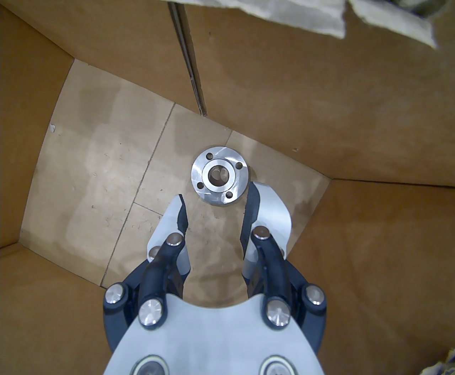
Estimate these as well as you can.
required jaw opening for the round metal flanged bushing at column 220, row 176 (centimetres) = 5.7
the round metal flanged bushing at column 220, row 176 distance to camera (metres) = 0.172
